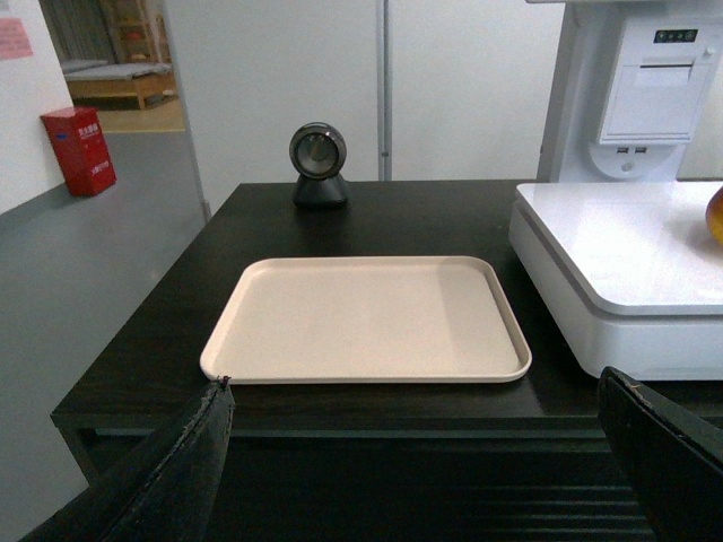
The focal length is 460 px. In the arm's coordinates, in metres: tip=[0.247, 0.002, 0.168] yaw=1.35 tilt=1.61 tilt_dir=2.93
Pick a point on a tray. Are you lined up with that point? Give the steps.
Tray: pixel (400, 318)
Where the gripper would land if lowered vertically: below the image
Error right in the image ~ 0.021 m
Error up in the image ~ 0.325 m
Image right, in the arm's axes = (cos(yaw), sin(yaw)) = (cos(1.35), sin(1.35)) = (0.219, 0.976)
Image up, in the arm's axes = (-sin(yaw), cos(yaw)) = (-0.976, 0.219)
Move = error right * image right + error up * image up = 0.021 * (0.219, 0.976) + 0.325 * (-0.976, 0.219) = (-0.313, 0.092) m
Target = tip + move = (0.247, 0.002) + (-0.313, 0.092) = (-0.066, 0.094) m
Distance to move = sqrt((-0.313)**2 + 0.092**2) = 0.326 m
Lined up (within 0.02 m)? 0.326 >= 0.02, so no
